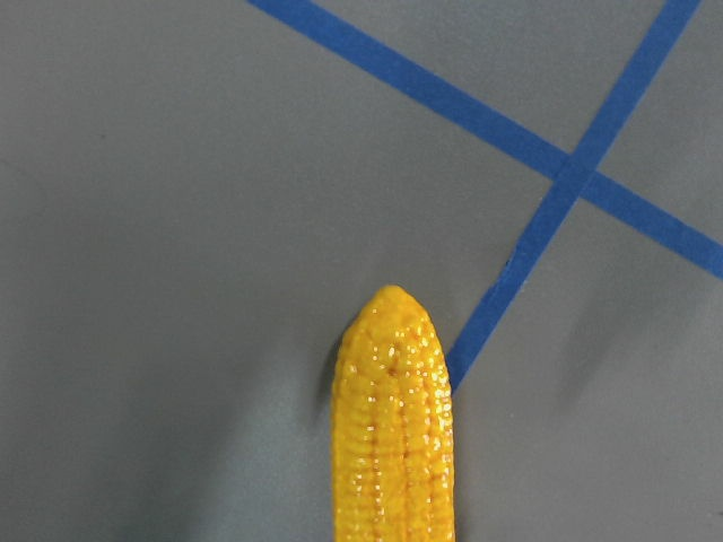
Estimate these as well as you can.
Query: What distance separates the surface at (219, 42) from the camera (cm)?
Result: 16.4 centimeters
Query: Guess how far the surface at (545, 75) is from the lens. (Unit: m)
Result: 0.167 meters
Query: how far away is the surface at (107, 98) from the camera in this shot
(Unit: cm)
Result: 16.7 centimeters
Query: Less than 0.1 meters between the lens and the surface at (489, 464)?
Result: no
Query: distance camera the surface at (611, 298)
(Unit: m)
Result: 0.181 meters
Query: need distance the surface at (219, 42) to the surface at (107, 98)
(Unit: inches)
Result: 1.6 inches
